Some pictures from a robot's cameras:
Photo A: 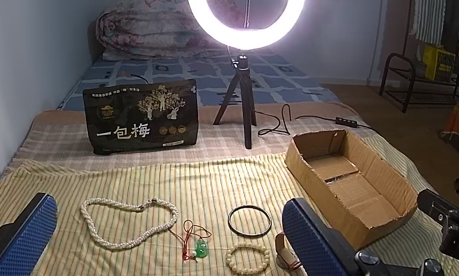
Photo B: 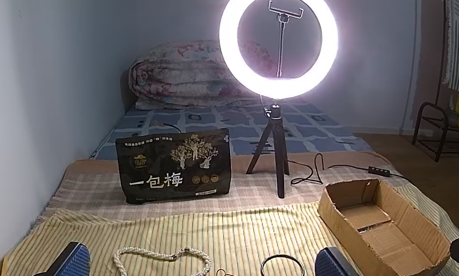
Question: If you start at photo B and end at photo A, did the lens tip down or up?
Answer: Down

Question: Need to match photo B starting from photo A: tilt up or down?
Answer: Up

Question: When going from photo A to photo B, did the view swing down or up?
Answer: Up

